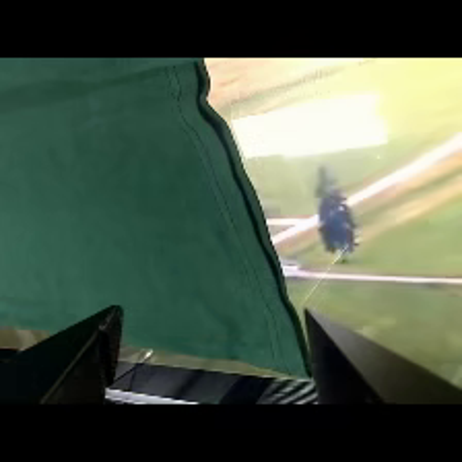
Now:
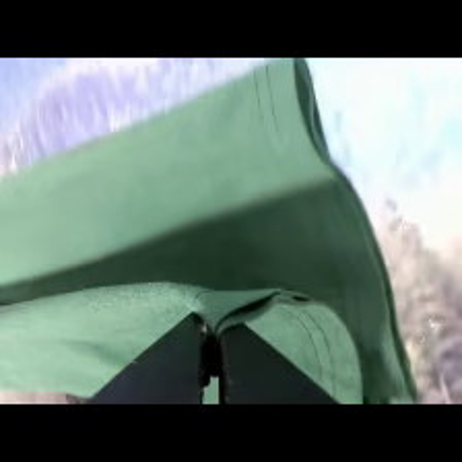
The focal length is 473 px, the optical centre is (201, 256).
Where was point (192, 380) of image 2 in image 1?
on the gripper
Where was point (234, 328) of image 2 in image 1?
moved
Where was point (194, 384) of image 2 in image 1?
on the gripper
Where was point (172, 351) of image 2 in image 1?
on the gripper
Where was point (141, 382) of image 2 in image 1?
on the gripper
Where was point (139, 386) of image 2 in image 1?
on the gripper
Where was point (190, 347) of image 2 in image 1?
on the gripper
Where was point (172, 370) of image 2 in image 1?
on the gripper
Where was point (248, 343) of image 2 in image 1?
on the gripper
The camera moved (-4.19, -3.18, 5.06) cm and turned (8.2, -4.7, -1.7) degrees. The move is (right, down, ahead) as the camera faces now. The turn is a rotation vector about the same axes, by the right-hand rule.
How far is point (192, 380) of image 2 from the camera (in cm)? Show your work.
Match in image 1: it moves with the camera, so can't triangulate
Depth ~ 13.1 cm
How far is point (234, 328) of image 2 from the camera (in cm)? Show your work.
Match in image 1: it moved, so can't triangulate
Depth ~ 17.2 cm
